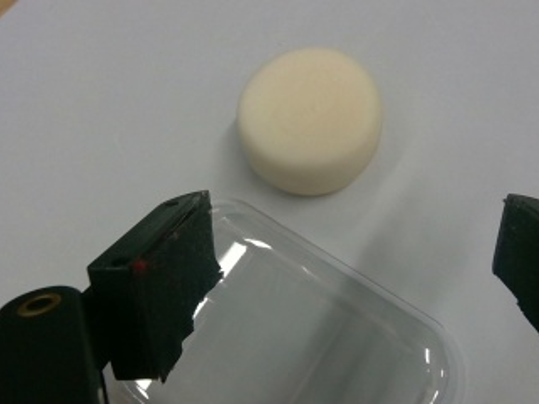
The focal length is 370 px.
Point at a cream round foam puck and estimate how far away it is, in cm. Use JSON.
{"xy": [314, 118], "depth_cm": 15.5}
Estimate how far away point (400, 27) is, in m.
0.213
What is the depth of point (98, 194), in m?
0.193
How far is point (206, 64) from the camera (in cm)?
21.6
